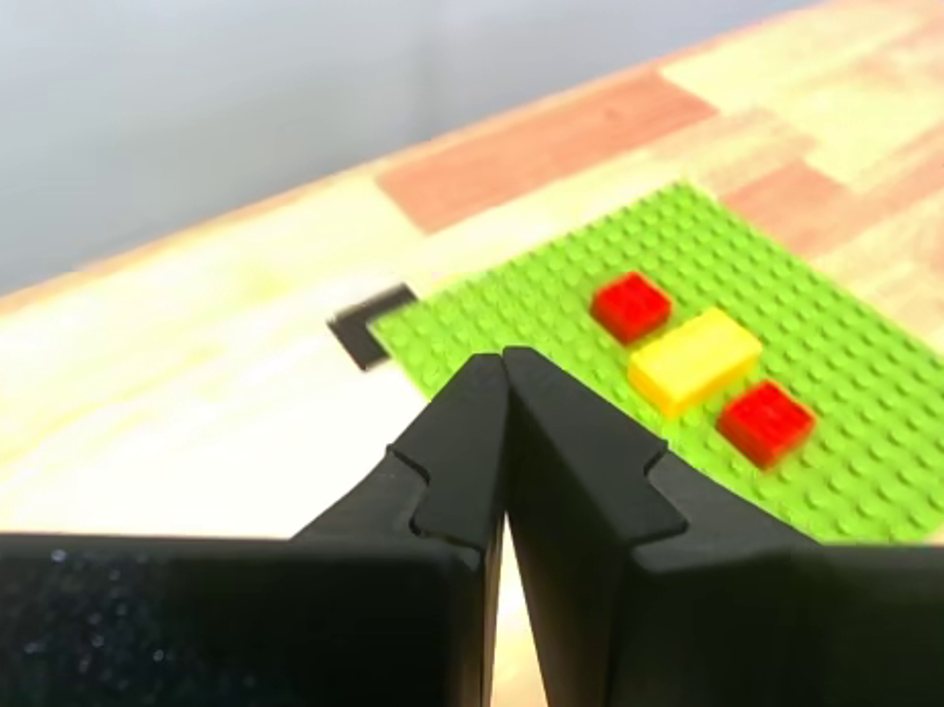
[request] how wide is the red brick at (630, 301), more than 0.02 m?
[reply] yes
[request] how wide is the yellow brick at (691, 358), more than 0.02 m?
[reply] yes
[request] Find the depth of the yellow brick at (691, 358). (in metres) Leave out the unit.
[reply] 0.414
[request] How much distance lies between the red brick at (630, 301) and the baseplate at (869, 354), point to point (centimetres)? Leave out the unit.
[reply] 13.7
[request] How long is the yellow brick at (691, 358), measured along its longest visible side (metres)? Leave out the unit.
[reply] 0.069
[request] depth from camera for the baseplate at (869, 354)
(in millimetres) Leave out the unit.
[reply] 443
